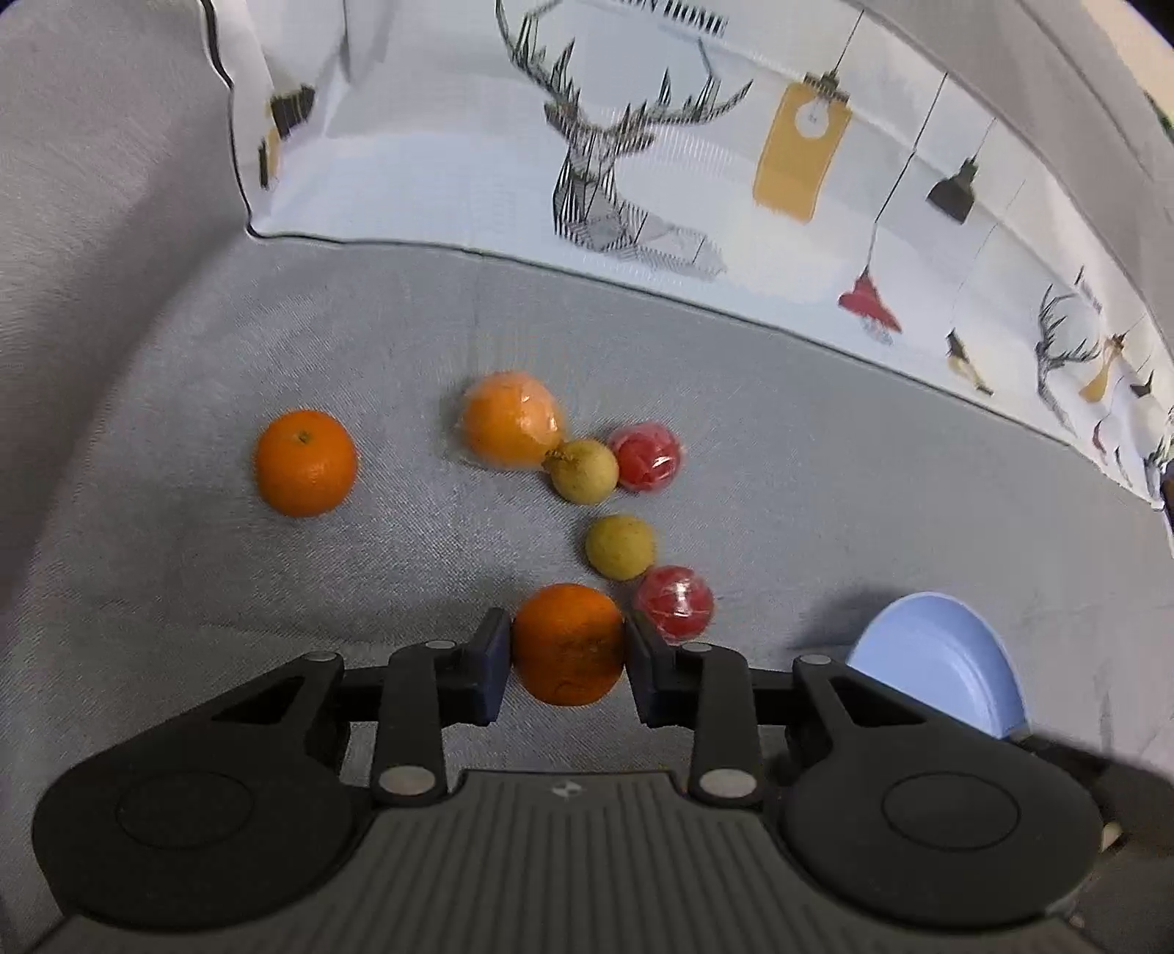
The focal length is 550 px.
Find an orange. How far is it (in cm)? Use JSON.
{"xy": [569, 643], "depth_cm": 13.7}
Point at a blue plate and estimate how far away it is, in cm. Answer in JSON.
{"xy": [946, 660], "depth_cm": 25.5}
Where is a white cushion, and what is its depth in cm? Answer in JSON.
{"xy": [660, 147], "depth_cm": 33.2}
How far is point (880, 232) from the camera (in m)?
0.387
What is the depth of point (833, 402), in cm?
32.4
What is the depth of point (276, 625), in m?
0.170
